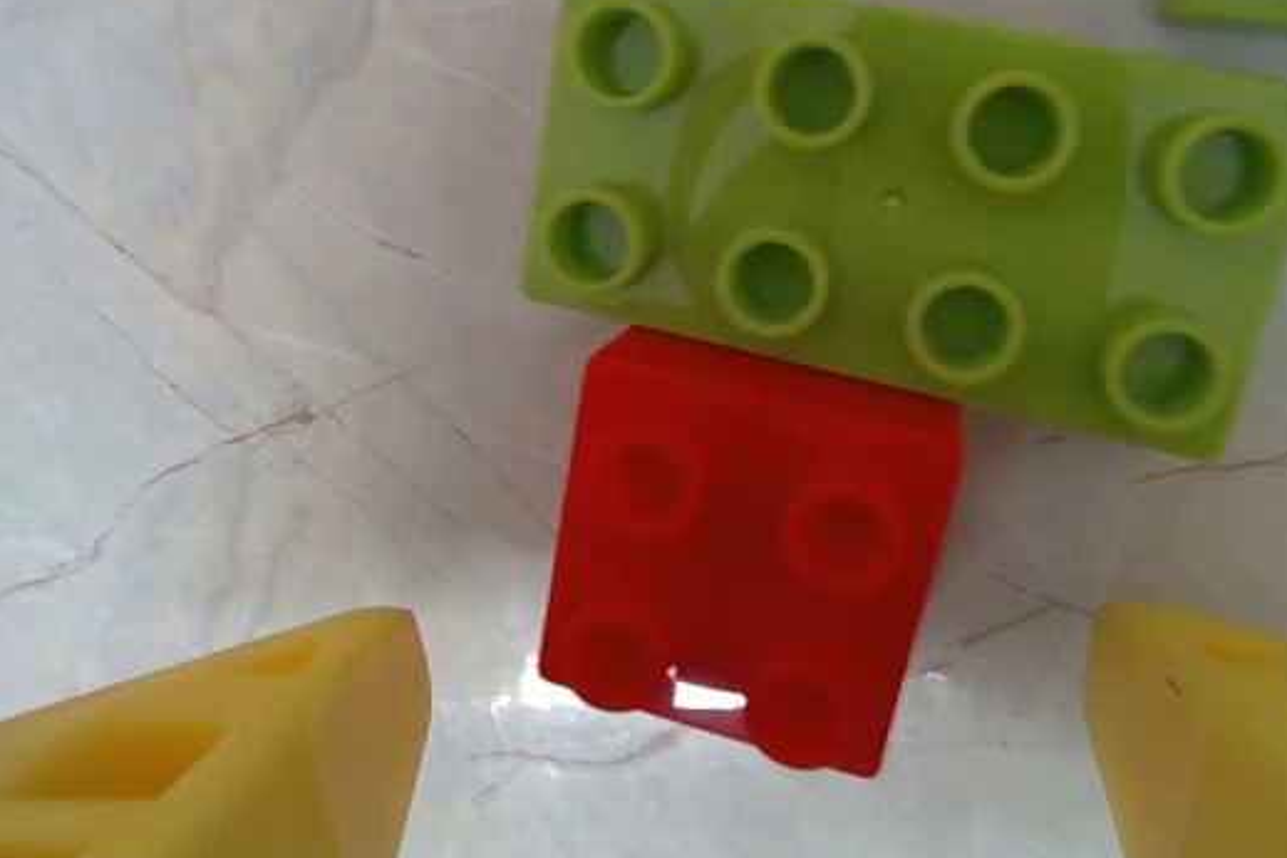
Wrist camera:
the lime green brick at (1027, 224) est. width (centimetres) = 3.0
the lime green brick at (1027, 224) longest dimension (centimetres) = 6.2
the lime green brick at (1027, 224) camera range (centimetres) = 8.0
